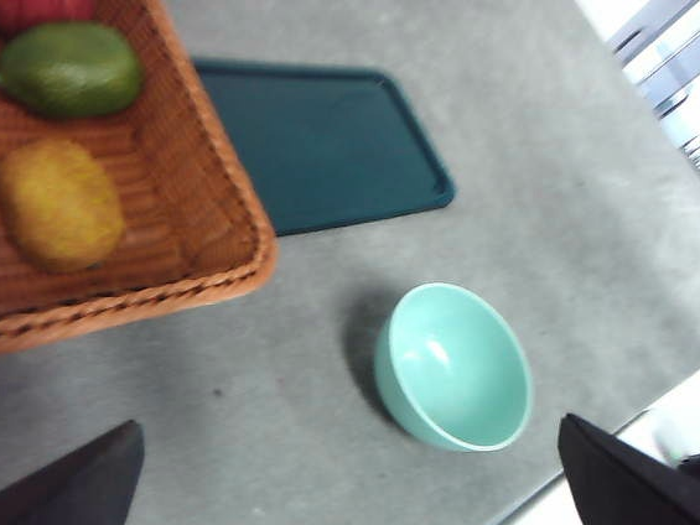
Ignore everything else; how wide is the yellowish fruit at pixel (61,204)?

Maybe 5.8 centimeters.

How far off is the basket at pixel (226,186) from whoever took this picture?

Somewhere near 34.2 centimeters.

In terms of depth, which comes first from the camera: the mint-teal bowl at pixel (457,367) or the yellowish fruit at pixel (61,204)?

The yellowish fruit is in front.

